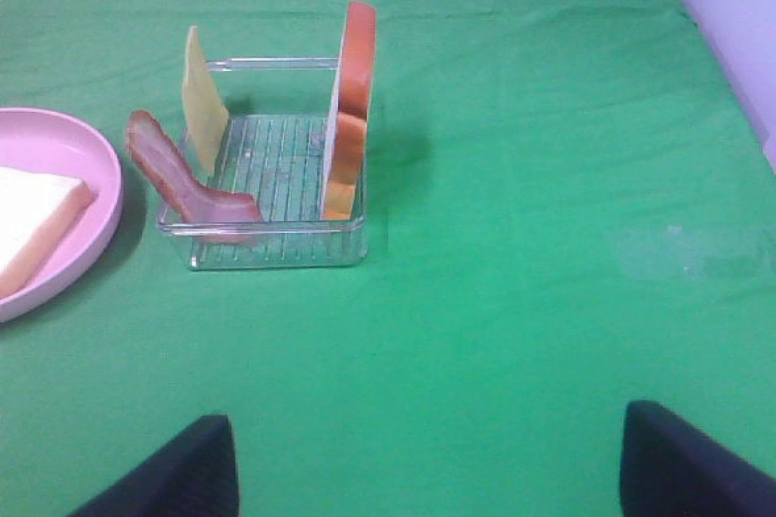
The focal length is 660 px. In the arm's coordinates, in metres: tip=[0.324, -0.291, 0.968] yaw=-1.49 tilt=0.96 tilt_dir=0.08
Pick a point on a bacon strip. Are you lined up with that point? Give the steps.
Bacon strip: at (200, 204)
Spot straight below the gripper: below the picture
Offset right in the picture ~ -0.148 m
Offset up in the picture ~ 0.269 m
Picture right, in the arm's axes = (cos(yaw), sin(yaw)) = (cos(-1.49), sin(-1.49)) = (0.081, -0.997)
Picture up, in the arm's axes = (-sin(yaw), cos(yaw)) = (0.997, 0.081)
Move = offset right * picture right + offset up * picture up = -0.148 * (0.081, -0.997) + 0.269 * (0.997, 0.081) = (0.256, 0.169) m
New position = tip + move = (0.324, -0.291) + (0.256, 0.169) = (0.580, -0.122) m
Distance to move = sqrt(0.256**2 + 0.169**2) = 0.307 m
Lined up (within 0.02 m)? 0.307 >= 0.02, so no
